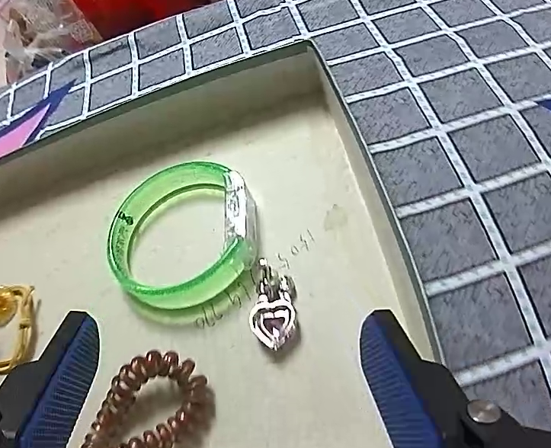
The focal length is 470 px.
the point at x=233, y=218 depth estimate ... 20.9cm
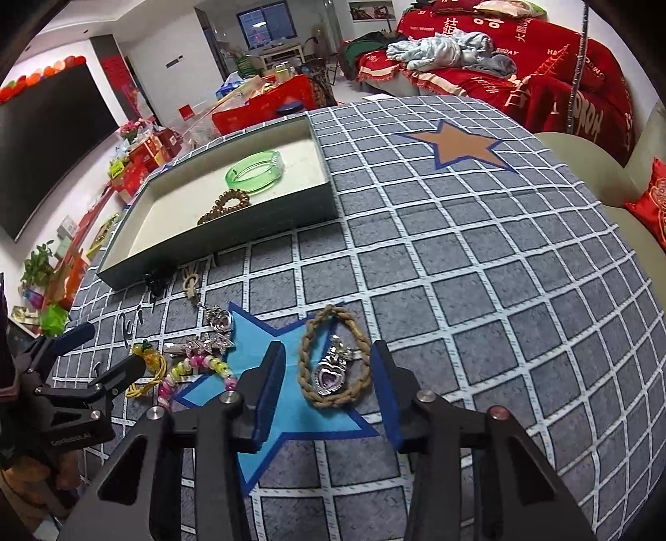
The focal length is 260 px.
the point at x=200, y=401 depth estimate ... 14.8cm
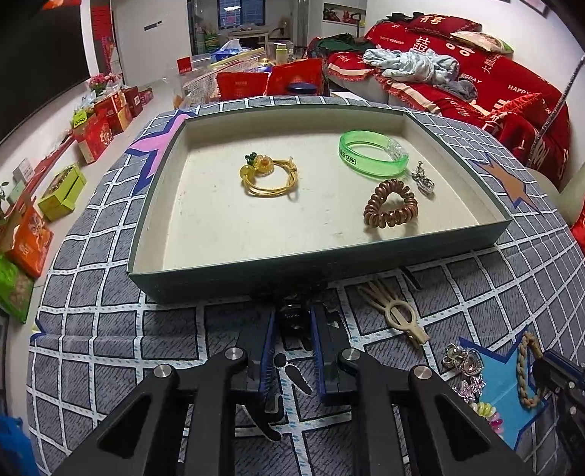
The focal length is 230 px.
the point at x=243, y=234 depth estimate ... 16.2cm
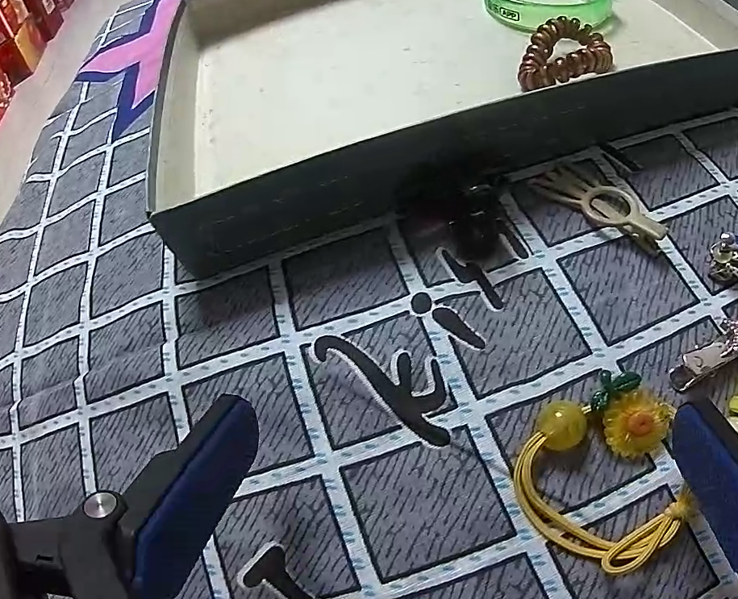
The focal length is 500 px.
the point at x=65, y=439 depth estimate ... 15.5cm
